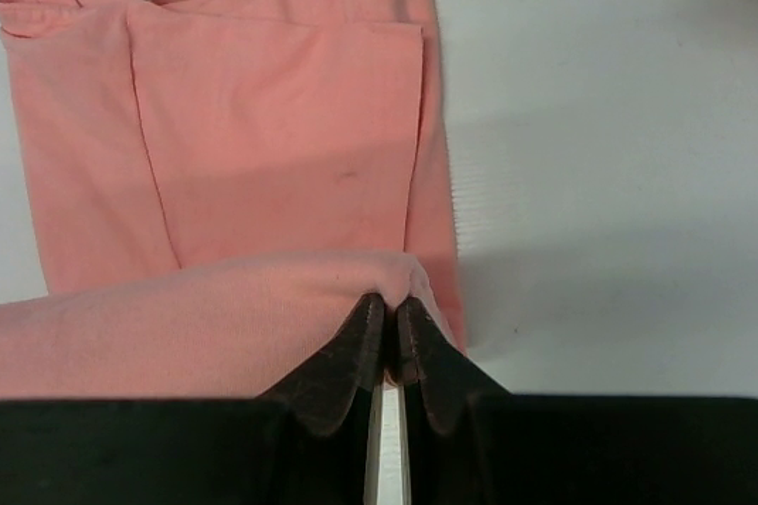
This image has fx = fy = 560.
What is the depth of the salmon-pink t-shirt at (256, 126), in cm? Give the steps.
Real span ≈ 25.0 cm
Edge pixels: (22, 147), (440, 110)
Apparent span = √((440 - 22)² + (147 - 110)²) = 420 px
Depth = focal length · real span / apparent span = 560 · 25.0 / 420 = 33.3 cm
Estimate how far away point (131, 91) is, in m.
0.31
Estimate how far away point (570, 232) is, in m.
0.29
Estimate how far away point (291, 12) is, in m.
0.31
